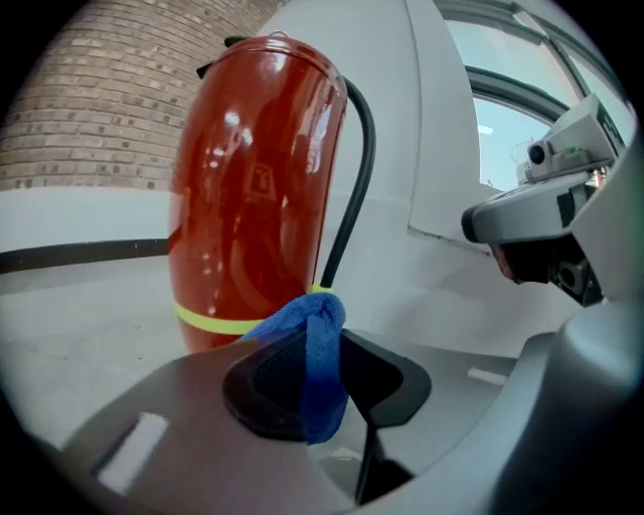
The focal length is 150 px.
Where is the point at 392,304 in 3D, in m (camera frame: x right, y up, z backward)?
(0.116, -0.077, -0.222)

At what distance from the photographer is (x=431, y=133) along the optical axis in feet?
0.54

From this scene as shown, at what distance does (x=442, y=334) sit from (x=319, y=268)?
0.24 meters

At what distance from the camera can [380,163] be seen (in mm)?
225

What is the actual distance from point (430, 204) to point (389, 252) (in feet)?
0.31

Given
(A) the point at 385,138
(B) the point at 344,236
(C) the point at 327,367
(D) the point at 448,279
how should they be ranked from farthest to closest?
(A) the point at 385,138 > (D) the point at 448,279 > (B) the point at 344,236 > (C) the point at 327,367

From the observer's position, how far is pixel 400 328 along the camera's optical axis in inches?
8.43

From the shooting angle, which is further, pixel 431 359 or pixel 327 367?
pixel 431 359

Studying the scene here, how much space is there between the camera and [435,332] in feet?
0.61

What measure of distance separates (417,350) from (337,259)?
21.1 centimetres

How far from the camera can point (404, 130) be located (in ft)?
0.64

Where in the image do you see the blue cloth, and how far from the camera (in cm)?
[313,357], 8.7 cm

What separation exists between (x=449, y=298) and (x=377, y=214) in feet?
0.55

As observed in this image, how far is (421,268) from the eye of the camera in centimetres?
19.8

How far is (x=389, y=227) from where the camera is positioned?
222 mm

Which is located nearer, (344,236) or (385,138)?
(344,236)

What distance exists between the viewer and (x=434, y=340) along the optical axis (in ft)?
0.61

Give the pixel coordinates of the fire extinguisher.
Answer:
(257, 191)

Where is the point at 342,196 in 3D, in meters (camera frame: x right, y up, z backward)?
(0.041, 0.108, -0.262)
